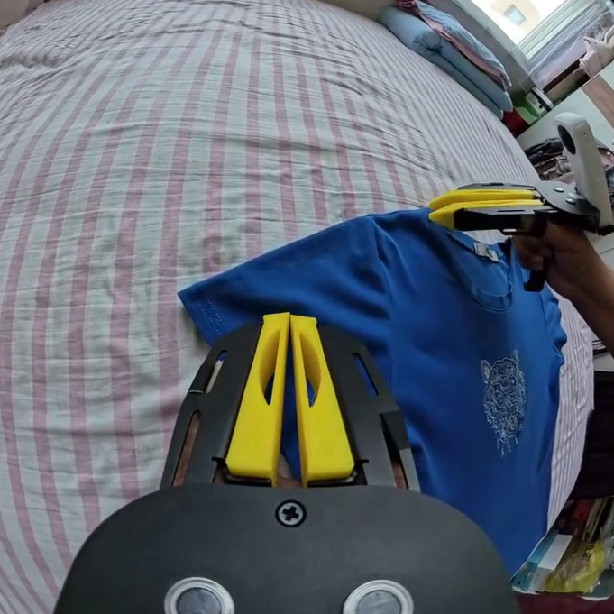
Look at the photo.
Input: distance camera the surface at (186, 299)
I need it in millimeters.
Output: 185 mm
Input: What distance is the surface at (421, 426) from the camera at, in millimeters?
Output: 233 mm
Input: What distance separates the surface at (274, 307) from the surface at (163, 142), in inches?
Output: 8.6 in
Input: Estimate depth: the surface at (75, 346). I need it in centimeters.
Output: 14.5 cm
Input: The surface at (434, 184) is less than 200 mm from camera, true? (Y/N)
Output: N
